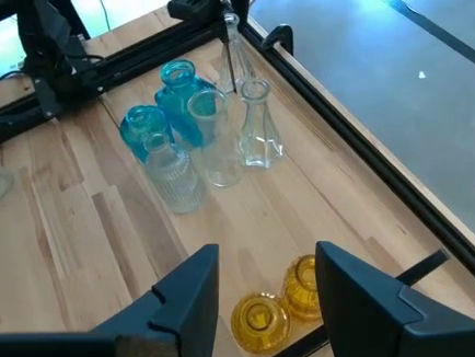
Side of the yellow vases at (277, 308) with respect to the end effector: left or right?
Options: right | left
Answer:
right
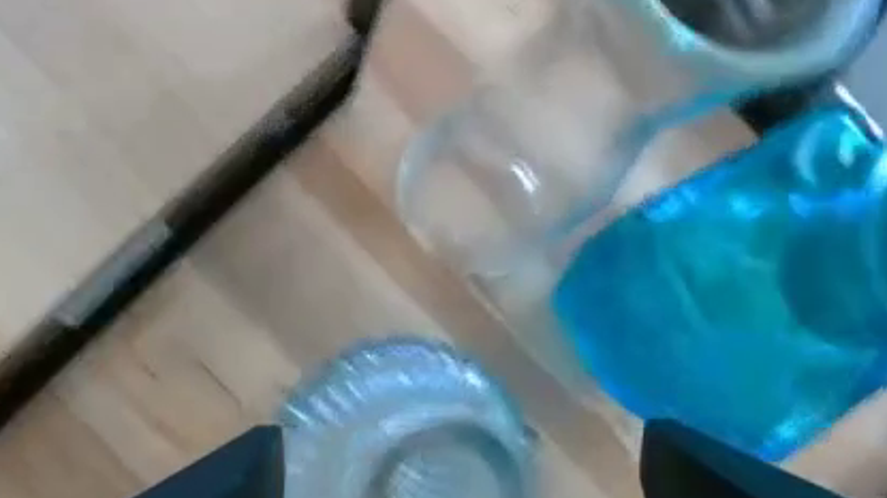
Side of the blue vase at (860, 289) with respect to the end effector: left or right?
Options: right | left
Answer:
right
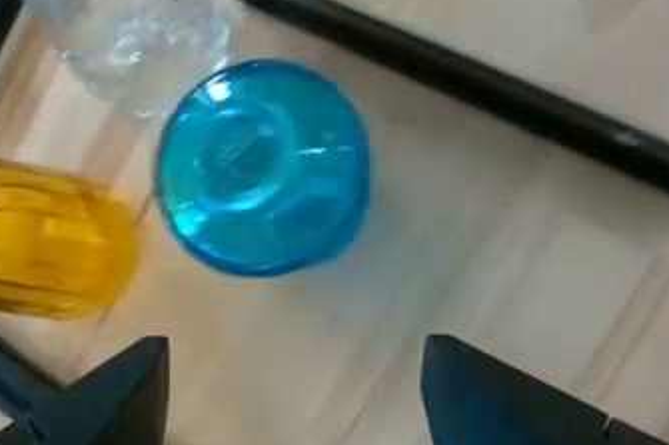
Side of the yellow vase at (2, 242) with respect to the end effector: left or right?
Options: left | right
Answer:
left
